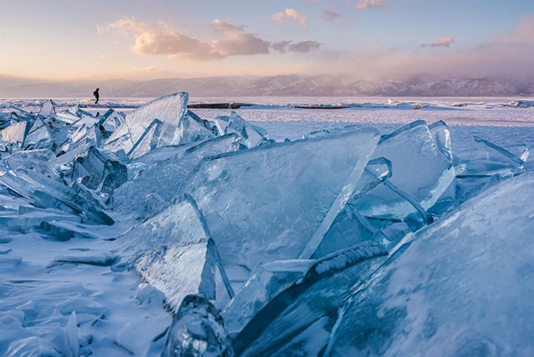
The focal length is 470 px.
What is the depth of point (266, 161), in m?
2.598
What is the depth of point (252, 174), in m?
2.611
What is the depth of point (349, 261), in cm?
172.2
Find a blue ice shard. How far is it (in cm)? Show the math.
Position in the image: (277, 195)
Opposite edges: (210, 228), (378, 138)
Size in pixels = √((378 - 210)² + (228 - 138)²) = 191 px
True size ≈ 100.0 cm
Depth = focal length × true size / size in pixels = 470 × 100.0 / 191 = 246.1 cm
